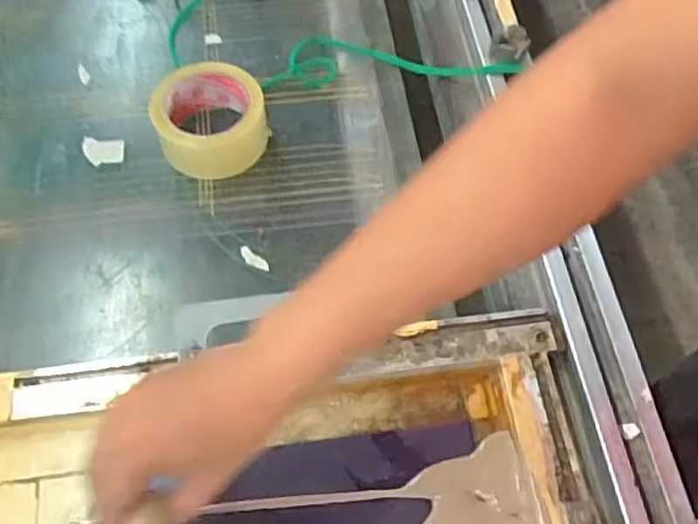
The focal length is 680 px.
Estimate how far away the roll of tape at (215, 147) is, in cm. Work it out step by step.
Opposite edges: (149, 115), (266, 115)
Physical span ~ 11.1 cm
Span in pixels = 266 - 149 = 117 px
Depth = focal length * physical span / span in pixels = 680 * 11.1 / 117 = 64.5 cm
